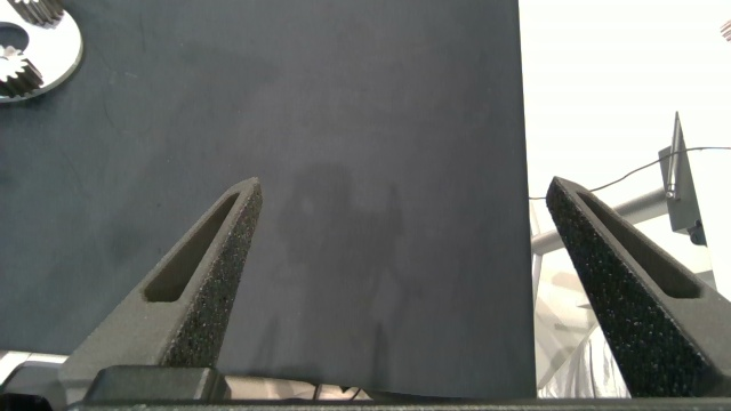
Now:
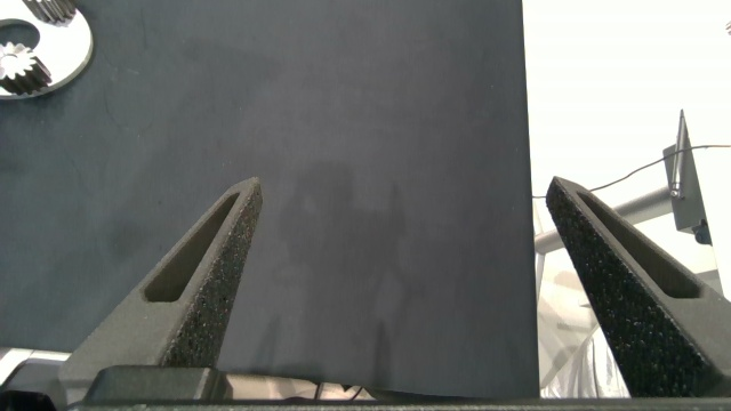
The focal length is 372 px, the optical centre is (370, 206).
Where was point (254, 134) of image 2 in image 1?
[252, 136]
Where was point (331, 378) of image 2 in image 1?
[330, 379]
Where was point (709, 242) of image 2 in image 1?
[704, 243]
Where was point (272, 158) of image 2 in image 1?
[270, 160]
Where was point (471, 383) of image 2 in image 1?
[468, 383]
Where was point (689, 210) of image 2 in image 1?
[684, 211]
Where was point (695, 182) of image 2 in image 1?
[690, 183]
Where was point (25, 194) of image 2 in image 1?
[24, 197]
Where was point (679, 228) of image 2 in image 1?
[674, 229]
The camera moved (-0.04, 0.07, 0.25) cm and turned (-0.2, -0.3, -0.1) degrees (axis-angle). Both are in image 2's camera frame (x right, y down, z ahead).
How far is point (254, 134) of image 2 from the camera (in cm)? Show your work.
Same point in image 1: (252, 136)
Lens distortion: small
With the camera's turn undone = (252, 136) rotated by (0.2, 0.3, 0.1) degrees = (254, 135)
Shift in y = 135 - 134 = 1 px, too small to triangulate
Depth ≈ 41.3 cm
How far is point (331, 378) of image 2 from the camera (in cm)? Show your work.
Same point in image 1: (330, 379)
Lens distortion: small
With the camera's turn undone = (330, 379) rotated by (0.2, 0.3, 0.1) degrees = (332, 377)
Shift in x = 332 - 331 = 1 px, too small to triangulate
Depth ≈ 34.8 cm
